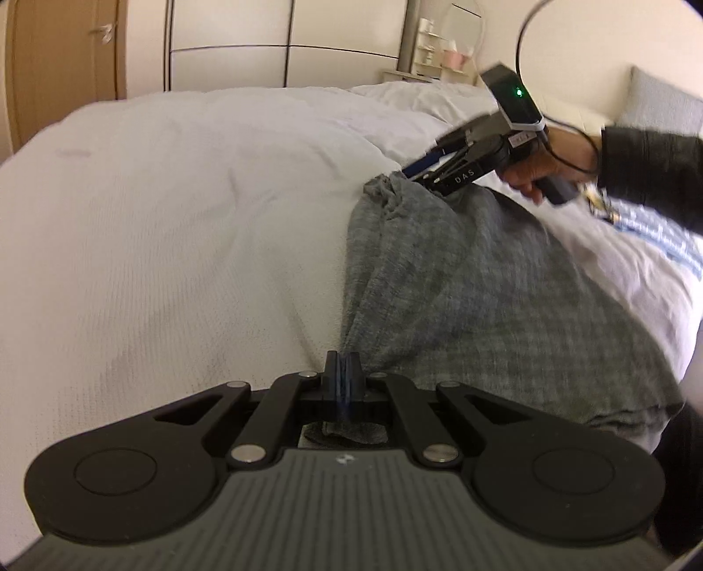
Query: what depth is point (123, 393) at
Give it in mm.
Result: Approximately 130 millimeters.
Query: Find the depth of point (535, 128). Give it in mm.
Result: It's about 246 millimeters away.
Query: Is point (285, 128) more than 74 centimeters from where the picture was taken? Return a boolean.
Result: False
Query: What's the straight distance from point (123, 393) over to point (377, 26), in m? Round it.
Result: Close to 2.54 meters.
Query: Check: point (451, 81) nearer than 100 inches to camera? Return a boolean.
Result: True
